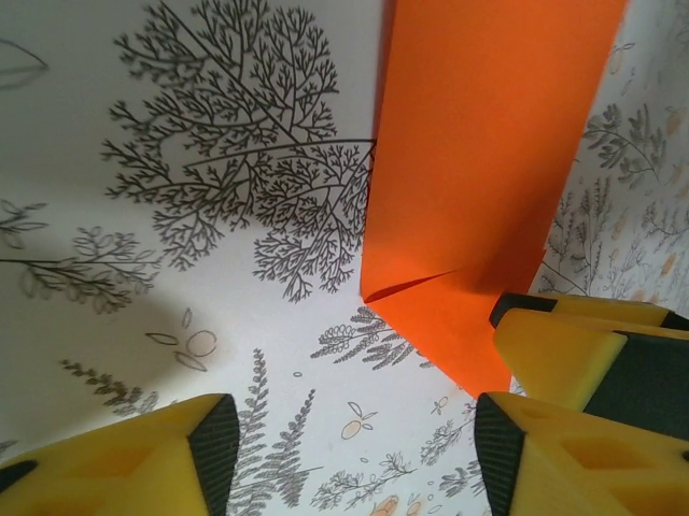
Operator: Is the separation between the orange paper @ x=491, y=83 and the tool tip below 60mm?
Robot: Nope
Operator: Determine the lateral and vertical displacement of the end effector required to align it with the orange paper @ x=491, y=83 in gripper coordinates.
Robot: 41mm right, then 65mm up
